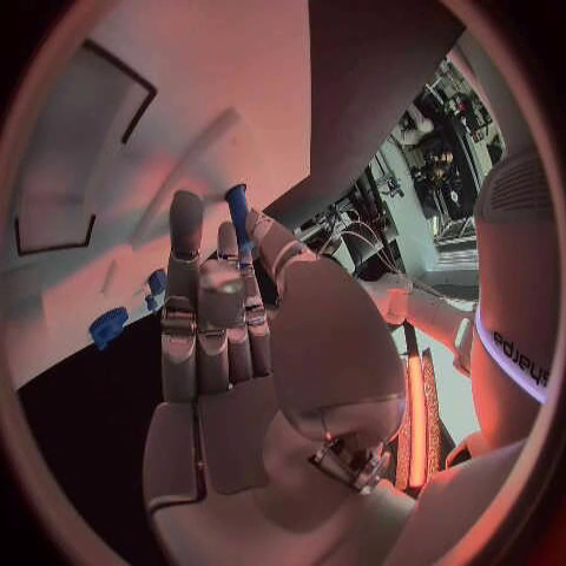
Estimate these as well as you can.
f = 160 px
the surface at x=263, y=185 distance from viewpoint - 159 mm.
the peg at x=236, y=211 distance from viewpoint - 119 mm.
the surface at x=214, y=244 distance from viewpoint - 212 mm.
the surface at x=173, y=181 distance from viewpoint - 74 mm.
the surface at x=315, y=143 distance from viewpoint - 139 mm.
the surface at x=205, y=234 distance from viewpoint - 165 mm.
